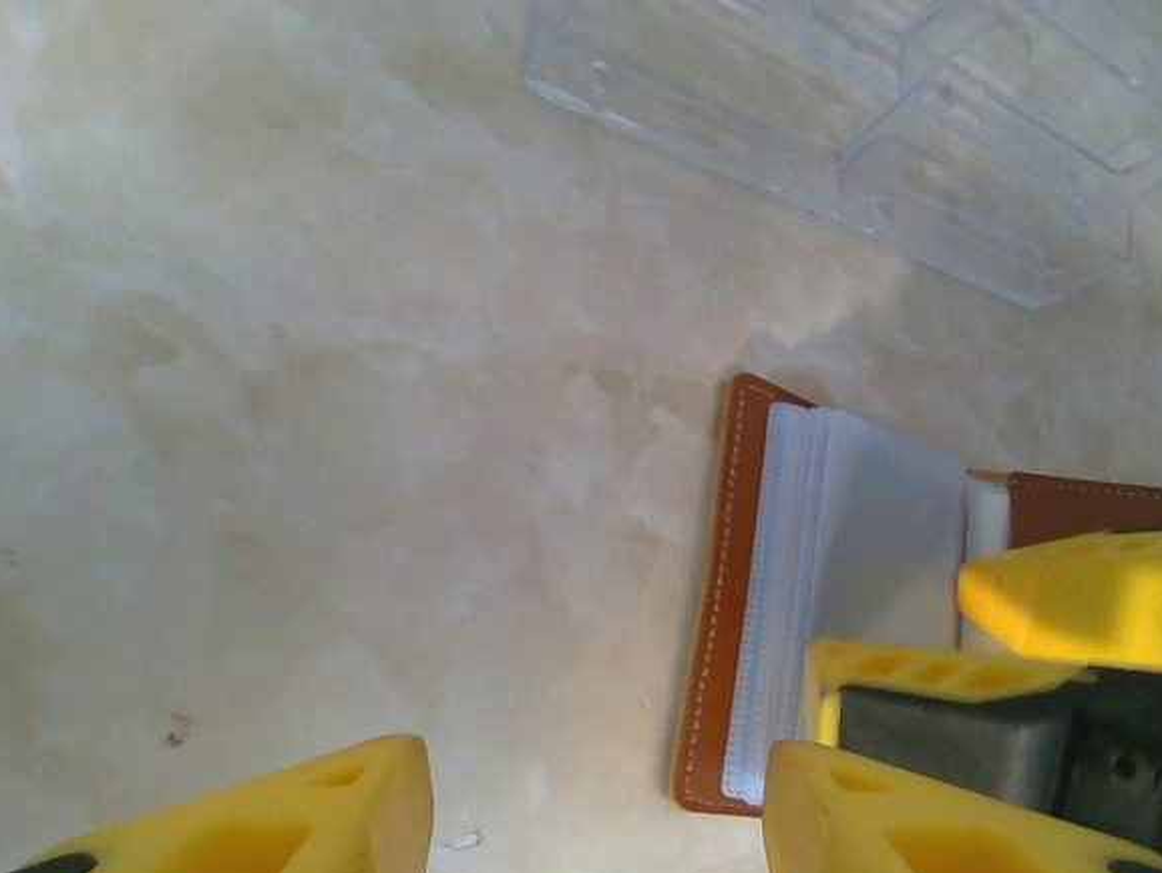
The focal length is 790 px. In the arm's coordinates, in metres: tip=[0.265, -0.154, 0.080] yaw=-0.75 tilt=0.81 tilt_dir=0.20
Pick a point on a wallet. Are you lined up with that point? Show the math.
Wallet: pixel (1054, 507)
Going straight down, the gripper lands at: (411, 720)
Gap right in the picture ≈ 0.184 m
Gap up in the picture ≈ 0.054 m
Picture right, in the arm's axes = (cos(yaw), sin(yaw)) = (cos(-0.75), sin(-0.75)) = (0.732, -0.682)
Picture up, in the arm's axes = (-sin(yaw), cos(yaw)) = (0.682, 0.732)
Move = gap right · picture right + gap up · picture up = 0.184 · (0.732, -0.682) + 0.054 · (0.682, 0.732) = (0.172, -0.086) m
New position = tip + move = (0.265, -0.154) + (0.172, -0.086) = (0.437, -0.240) m
Length of the move = √(0.172² + (-0.086)²) = 0.192 m
Lined up (within 0.02 m)? 0.192 ≥ 0.02, so no
